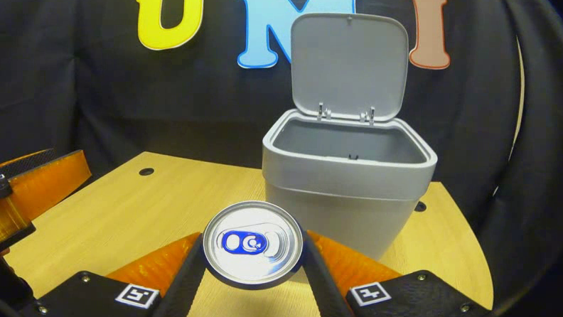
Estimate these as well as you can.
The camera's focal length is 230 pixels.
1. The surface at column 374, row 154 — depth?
394 millimetres
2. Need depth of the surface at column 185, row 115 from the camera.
667 millimetres
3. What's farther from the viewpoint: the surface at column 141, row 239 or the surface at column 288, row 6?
The surface at column 288, row 6
